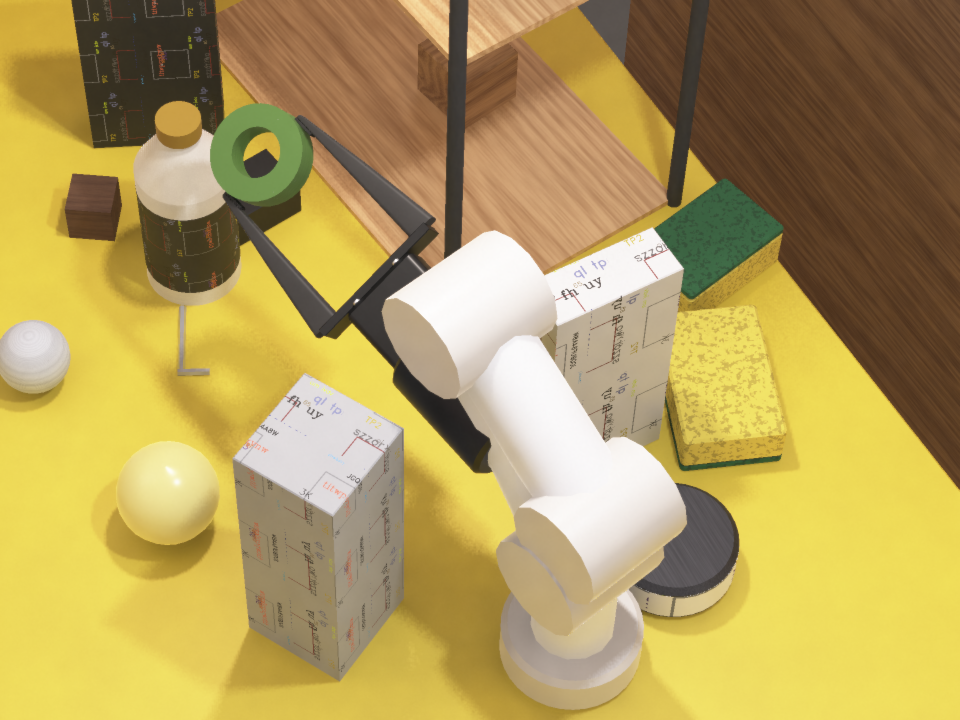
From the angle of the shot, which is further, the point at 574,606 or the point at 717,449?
the point at 717,449

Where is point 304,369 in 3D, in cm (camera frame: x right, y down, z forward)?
(-12.0, 0.6, 178.4)

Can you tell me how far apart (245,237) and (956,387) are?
74.5cm

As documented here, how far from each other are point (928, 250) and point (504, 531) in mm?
669

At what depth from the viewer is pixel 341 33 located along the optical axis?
1953 mm

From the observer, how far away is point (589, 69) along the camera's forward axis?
194.6 cm

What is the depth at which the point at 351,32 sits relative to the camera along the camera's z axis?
6.411ft

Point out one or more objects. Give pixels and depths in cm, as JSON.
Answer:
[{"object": "box", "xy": [322, 524], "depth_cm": 149.9}]

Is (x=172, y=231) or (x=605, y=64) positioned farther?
(x=605, y=64)

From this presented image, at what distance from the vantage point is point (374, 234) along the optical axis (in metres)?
1.846

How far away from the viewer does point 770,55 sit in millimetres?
2349

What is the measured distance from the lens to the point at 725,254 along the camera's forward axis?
1800mm

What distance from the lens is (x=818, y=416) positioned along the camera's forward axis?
1772 mm

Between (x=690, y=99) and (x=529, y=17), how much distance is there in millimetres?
207

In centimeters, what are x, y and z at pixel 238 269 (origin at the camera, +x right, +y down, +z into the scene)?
(-16.8, -6.3, 182.0)

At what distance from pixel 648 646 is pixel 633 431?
0.490 ft

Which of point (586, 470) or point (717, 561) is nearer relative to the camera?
point (586, 470)

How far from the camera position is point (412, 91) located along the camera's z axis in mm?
1922
